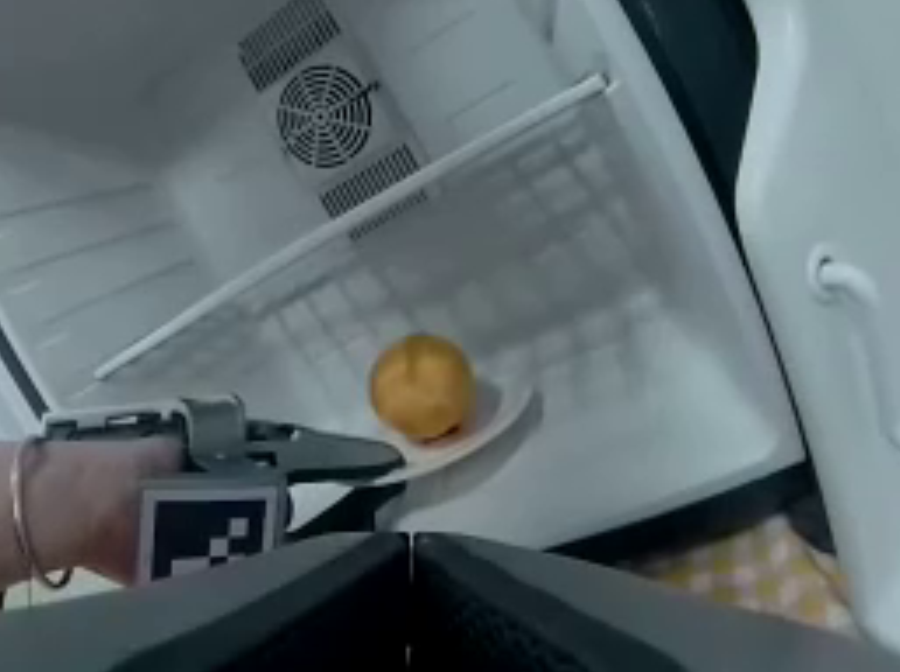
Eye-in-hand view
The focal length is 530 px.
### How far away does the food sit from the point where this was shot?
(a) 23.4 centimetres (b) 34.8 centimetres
b

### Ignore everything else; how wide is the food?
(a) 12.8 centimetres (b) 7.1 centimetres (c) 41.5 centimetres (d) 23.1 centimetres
b

